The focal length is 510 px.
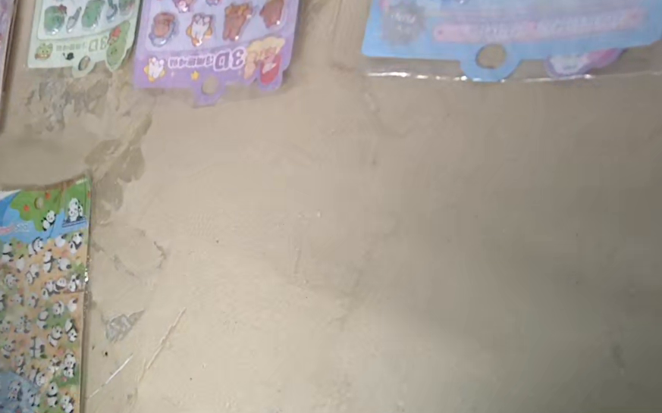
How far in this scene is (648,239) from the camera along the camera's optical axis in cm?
19.5

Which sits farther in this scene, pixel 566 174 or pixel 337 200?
pixel 337 200

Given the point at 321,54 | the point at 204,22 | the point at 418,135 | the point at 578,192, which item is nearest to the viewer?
the point at 578,192

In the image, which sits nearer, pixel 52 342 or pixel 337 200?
pixel 337 200

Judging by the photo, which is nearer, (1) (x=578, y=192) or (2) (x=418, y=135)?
(1) (x=578, y=192)

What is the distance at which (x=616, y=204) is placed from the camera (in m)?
0.20

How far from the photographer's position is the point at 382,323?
0.21 meters

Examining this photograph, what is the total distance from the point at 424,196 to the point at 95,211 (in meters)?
0.18

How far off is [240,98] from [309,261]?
8.6 cm

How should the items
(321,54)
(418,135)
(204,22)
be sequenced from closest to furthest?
(418,135), (321,54), (204,22)

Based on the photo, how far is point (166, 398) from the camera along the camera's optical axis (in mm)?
234

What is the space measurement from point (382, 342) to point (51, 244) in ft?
0.66

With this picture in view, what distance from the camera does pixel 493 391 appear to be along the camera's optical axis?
0.20m

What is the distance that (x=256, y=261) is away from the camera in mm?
235

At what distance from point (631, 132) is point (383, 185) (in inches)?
3.05

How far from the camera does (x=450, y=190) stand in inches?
8.52

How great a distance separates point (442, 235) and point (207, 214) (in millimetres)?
107

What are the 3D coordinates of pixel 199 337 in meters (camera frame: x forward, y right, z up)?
(0.236, -0.063, -0.059)

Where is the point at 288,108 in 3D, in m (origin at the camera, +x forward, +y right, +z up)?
(0.247, -0.022, 0.042)

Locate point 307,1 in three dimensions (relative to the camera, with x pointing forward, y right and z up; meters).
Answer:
(0.256, -0.014, 0.090)

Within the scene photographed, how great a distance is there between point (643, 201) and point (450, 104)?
6.8 centimetres

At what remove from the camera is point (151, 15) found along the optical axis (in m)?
0.28

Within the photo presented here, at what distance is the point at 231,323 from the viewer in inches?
9.14
